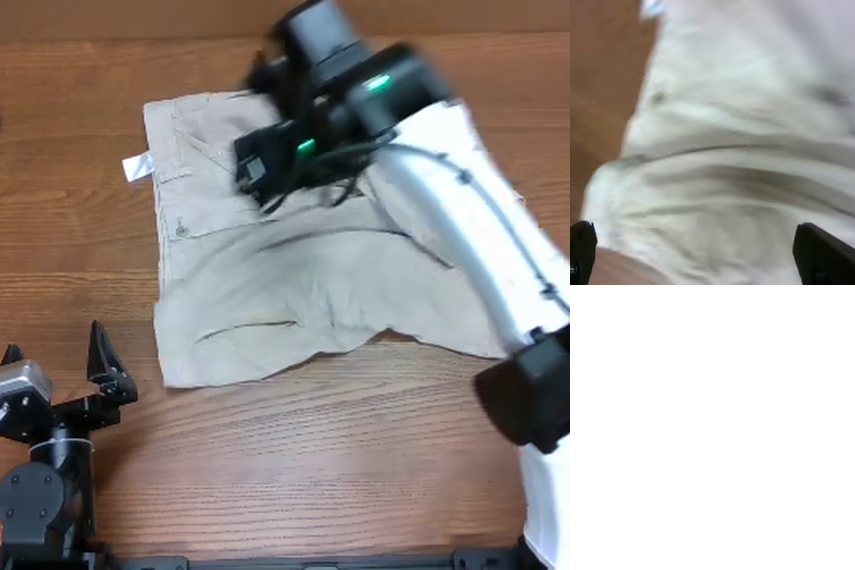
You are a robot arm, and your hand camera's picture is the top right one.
Projected onto the approach axis, the distance from the fingertips to the shorts @ [760, 159] comes to 18.4 cm.
The off-center distance of the shorts @ [760, 159] from the gripper centerline is 7.3 cm right.
